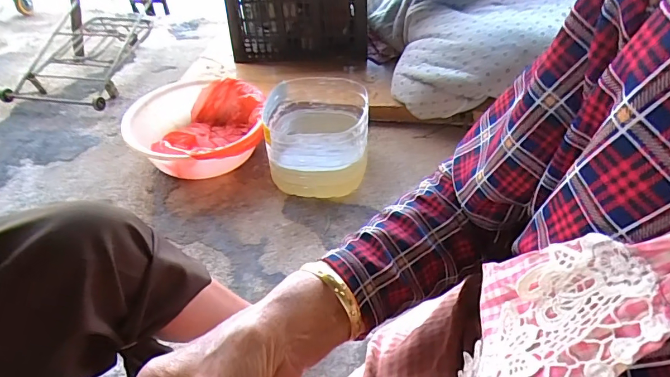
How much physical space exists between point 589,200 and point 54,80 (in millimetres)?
1709

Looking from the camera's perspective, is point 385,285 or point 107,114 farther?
point 107,114

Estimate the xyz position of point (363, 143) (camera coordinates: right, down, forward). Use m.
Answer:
(0.068, -0.107, 1.009)

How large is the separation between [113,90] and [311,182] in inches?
33.36

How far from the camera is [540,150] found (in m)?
0.278

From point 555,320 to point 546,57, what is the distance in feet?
0.494

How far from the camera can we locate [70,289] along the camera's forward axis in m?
0.410

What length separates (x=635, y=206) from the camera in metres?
0.188

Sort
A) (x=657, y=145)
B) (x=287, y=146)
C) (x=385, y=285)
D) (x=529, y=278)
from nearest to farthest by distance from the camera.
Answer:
1. (x=657, y=145)
2. (x=529, y=278)
3. (x=385, y=285)
4. (x=287, y=146)

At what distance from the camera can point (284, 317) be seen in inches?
10.28

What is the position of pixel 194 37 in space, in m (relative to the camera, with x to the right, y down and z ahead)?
(-0.609, -0.654, 1.845)

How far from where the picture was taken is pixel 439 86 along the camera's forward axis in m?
1.146

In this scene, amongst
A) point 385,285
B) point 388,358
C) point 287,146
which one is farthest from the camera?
point 287,146

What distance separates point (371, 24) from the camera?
1474 mm

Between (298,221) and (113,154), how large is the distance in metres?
0.592

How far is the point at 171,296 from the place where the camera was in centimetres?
50.7

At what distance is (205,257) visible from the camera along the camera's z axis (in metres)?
0.932

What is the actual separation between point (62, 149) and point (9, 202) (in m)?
0.210

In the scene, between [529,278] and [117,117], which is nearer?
[529,278]

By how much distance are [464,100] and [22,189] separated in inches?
46.84

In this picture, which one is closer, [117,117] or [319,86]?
[319,86]

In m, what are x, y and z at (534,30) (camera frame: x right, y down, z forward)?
(0.499, -0.395, 1.071)

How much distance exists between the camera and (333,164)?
3.294ft
